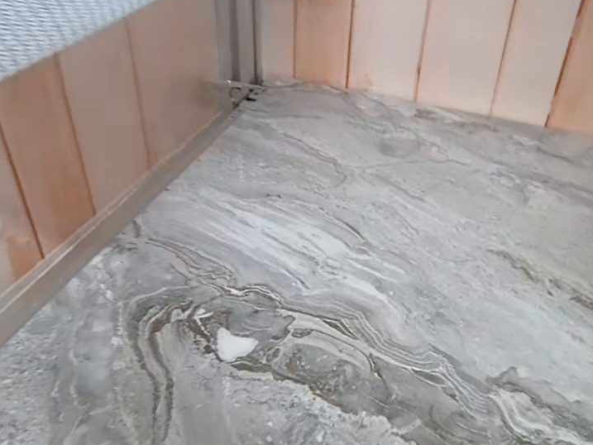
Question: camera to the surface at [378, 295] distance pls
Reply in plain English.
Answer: The range from the camera to the surface at [378, 295] is 29.6 centimetres.

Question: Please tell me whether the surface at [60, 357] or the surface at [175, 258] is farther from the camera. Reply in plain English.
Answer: Measured from the camera, the farther of the surface at [60, 357] and the surface at [175, 258] is the surface at [175, 258].

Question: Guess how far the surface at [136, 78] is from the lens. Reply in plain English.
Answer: The surface at [136, 78] is at a depth of 45.0 centimetres.

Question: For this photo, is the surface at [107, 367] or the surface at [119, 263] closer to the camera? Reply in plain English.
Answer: In the comparison between the surface at [107, 367] and the surface at [119, 263], the closer to the camera is the surface at [107, 367].

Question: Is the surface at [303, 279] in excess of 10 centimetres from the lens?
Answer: Yes.

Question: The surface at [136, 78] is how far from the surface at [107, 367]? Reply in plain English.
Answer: Going straight from the surface at [107, 367] to the surface at [136, 78] covers 25.6 centimetres.

